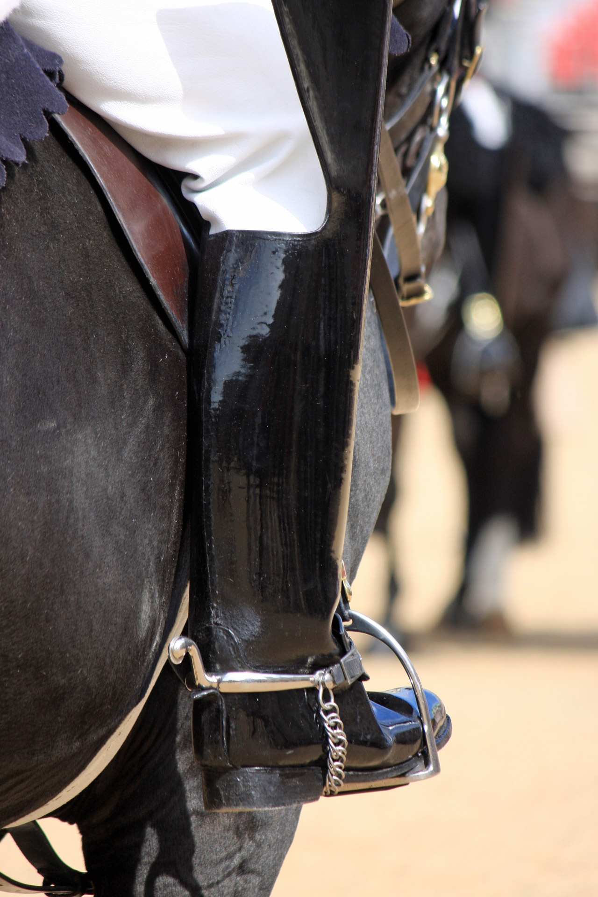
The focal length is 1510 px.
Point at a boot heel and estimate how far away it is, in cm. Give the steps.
Location: (261, 787)
Edges: (203, 791), (323, 783)
Apparent size = √((323 − 203)² + (791 − 783)²) = 120 px
Actual size ≈ 9.3 cm
Depth = focal length × actual size ÷ apparent size = 1510 × 9.3 ÷ 120 = 117.0 cm
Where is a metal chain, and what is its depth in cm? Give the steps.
Location: (332, 741)
Edges: (323, 671), (337, 793)
Apparent size = √((337 − 323)² + (793 − 671)²) = 123 px
Actual size ≈ 9.7 cm
Depth = focal length × actual size ÷ apparent size = 1510 × 9.7 ÷ 123 = 119.1 cm
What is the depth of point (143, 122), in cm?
113.2
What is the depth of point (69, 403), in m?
1.066
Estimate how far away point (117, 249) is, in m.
1.125
